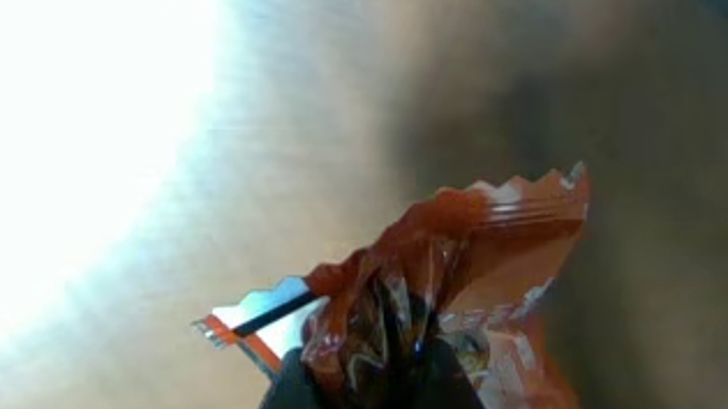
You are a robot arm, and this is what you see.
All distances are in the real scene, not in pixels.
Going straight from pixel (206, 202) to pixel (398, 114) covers 4 centimetres.
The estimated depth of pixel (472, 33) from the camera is 12 centimetres.
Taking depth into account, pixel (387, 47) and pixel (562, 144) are 4 centimetres apart.
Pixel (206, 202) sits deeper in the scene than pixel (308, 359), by 4 centimetres.
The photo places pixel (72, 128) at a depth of 12 centimetres.
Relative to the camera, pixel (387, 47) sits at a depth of 12 centimetres.
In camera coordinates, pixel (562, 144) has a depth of 13 centimetres.
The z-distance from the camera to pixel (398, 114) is 13 centimetres.
